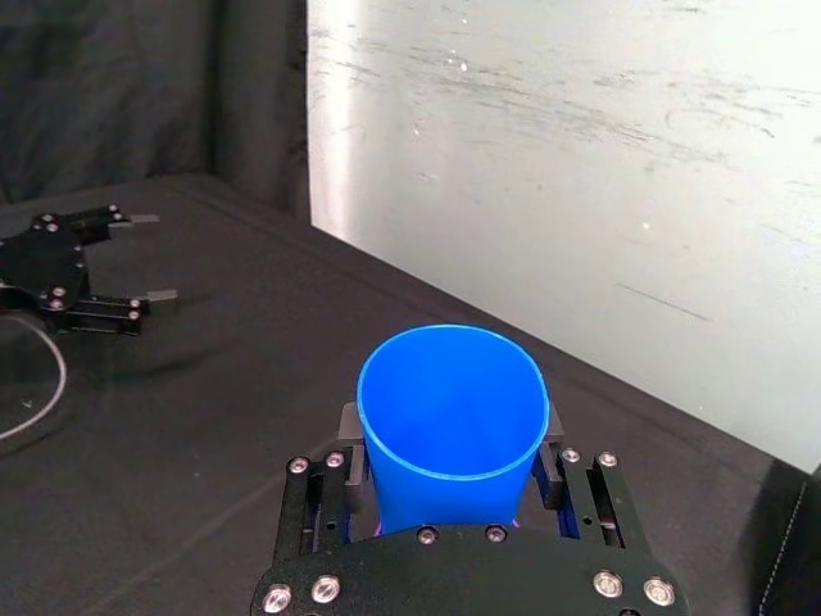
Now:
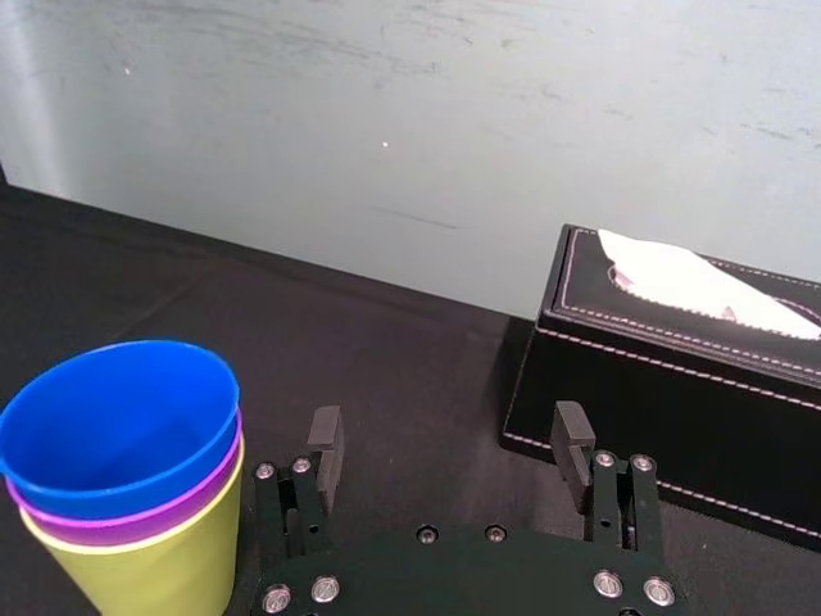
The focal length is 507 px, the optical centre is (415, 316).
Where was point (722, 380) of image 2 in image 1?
out of view
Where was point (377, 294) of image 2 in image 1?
[624, 399]
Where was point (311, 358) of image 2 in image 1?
hidden
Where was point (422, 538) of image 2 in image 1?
on the gripper
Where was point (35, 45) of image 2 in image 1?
[351, 107]
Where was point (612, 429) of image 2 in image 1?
out of view
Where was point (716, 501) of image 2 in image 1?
out of view
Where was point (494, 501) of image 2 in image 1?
out of view
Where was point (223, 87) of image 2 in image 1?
[495, 154]
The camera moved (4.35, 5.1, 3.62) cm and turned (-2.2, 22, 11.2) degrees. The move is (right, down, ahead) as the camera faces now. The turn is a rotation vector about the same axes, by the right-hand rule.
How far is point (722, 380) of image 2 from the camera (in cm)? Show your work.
Match in image 1: out of view, so can't triangulate
Estimated depth ≈ 22.7 cm
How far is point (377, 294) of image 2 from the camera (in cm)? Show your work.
Match in image 1: (624, 399)
Lens distortion: small
Without the rotation = (624, 399) rotated by (2.2, -22, -11.2) degrees = (428, 353)
Disparity in y = 353 - 294 = 59 px
Pixels from centre = 353 - 316 = 37 px
Depth = (focal length * move down - pixels from centre * move ahead) / disparity = (507 * 5.1 - 37 * 3.62) / 59 = (2585.7 - 133.94) / 59 = 2451.76 / 59 = 41.6 cm
